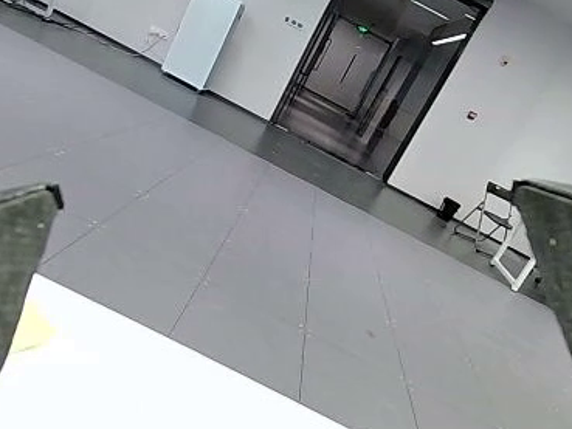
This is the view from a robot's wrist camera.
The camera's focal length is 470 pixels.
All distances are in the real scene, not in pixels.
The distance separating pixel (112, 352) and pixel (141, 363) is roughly 0.026 m.
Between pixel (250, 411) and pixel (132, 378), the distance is 0.102 m.
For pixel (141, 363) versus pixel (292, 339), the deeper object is pixel (292, 339).
